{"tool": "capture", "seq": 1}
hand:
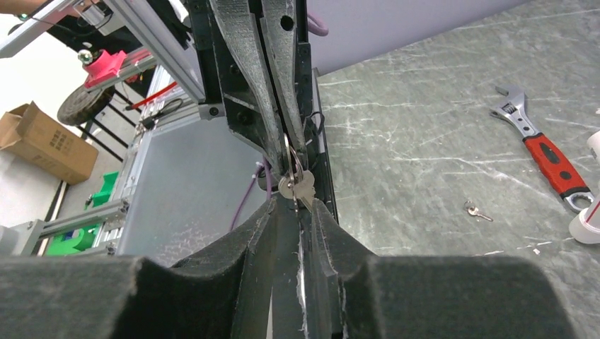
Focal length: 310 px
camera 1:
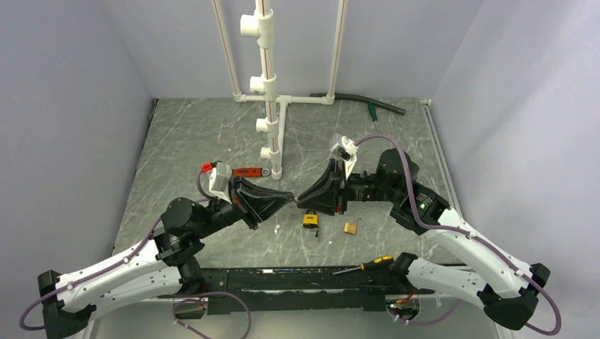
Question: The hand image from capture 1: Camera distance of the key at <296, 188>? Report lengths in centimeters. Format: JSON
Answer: {"result_cm": 15.3}

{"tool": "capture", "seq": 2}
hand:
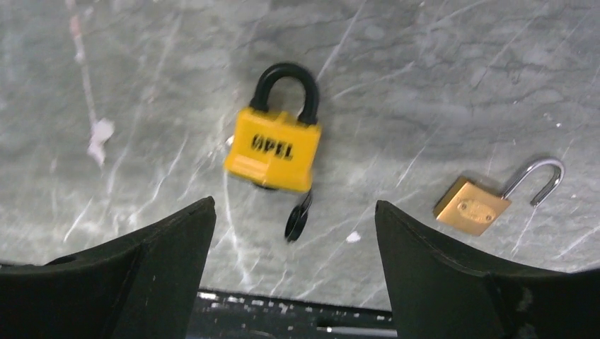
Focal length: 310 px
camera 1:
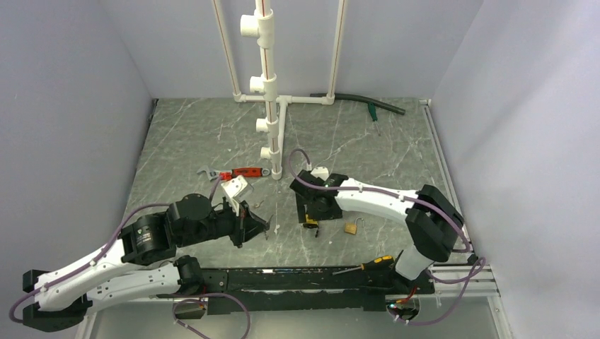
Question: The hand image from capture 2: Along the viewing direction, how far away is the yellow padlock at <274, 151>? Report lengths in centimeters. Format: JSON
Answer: {"result_cm": 15.7}

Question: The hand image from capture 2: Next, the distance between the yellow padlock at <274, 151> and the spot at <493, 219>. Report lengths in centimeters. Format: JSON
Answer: {"result_cm": 14.8}

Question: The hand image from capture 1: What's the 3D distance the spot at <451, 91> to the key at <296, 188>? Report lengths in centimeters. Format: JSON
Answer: {"result_cm": 55.1}

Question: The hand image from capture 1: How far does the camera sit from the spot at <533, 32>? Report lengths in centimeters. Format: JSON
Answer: {"result_cm": 60.1}

